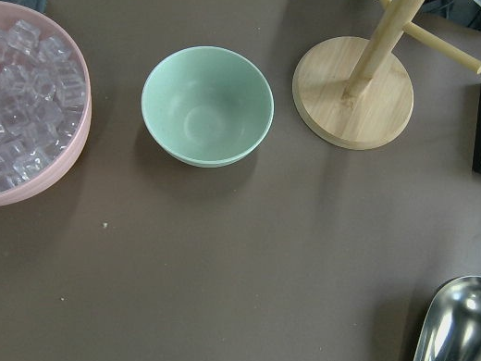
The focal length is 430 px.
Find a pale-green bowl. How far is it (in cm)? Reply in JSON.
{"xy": [207, 104], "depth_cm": 48.6}
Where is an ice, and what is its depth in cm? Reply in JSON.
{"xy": [11, 104], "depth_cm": 42.2}
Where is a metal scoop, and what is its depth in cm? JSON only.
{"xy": [464, 346], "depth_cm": 43.2}
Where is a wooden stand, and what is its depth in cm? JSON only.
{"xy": [353, 91], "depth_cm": 50.0}
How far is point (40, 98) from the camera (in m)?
0.41
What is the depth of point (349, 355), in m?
0.43
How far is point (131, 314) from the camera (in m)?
0.42
